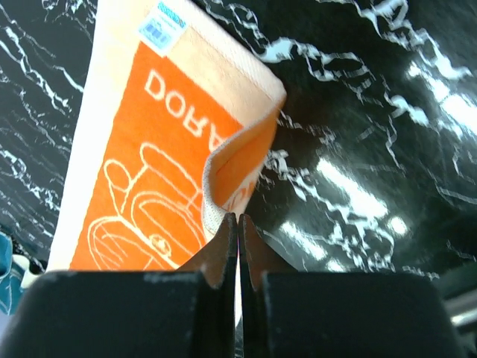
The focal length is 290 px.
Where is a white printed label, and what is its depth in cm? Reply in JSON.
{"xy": [162, 26], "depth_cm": 25.7}
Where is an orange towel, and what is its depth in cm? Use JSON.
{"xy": [174, 134], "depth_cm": 30.8}
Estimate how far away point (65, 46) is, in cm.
31.8
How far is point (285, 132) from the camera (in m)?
0.256
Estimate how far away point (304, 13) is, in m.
0.207
